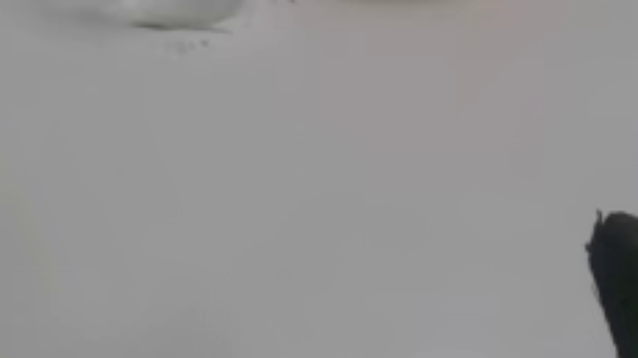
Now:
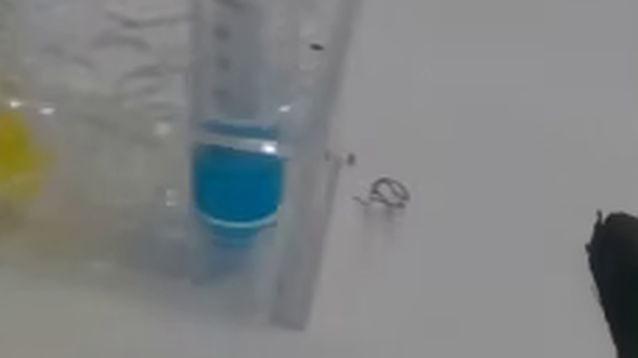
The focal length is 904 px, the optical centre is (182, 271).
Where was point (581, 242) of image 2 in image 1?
out of view
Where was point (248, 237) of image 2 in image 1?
out of view
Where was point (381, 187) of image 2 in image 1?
out of view
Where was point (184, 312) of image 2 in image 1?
out of view
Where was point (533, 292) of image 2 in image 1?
out of view
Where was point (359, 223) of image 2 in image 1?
out of view
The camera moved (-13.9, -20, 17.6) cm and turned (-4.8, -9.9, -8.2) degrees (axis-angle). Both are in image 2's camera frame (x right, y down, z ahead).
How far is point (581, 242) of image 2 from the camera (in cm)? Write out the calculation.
Match in image 1: out of view, so can't triangulate
Depth: about 30.4 cm
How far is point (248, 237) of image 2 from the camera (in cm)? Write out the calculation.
Match in image 1: out of view, so can't triangulate
Depth: about 26.9 cm
